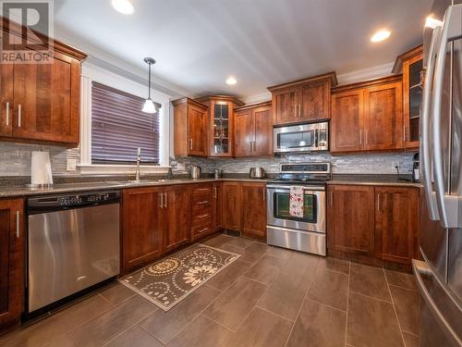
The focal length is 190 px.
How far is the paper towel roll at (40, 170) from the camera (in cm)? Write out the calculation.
Opposite edges: (41, 151), (42, 185)
Real size ≈ 31.7 cm
Apparent size = sqrt((42 - 41)^2 + (185 - 151)^2) = 34 px
Distance from the camera = focal length * real size / apparent size = 190 * 31.7 / 34 = 177.1 cm
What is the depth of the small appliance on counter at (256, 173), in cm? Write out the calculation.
Opposite edges: (249, 172), (265, 172)
Real size ≈ 30.5 cm
Apparent size = 265 - 249 = 16 px
Distance from the camera = focal length * real size / apparent size = 190 * 30.5 / 16 = 362.2 cm
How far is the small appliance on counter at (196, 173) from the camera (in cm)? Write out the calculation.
Opposite edges: (196, 165), (195, 179)
Real size ≈ 26.9 cm
Apparent size = sqrt((196 - 195)^2 + (179 - 165)^2) = 14 px
Distance from the camera = focal length * real size / apparent size = 190 * 26.9 / 14 = 365.1 cm
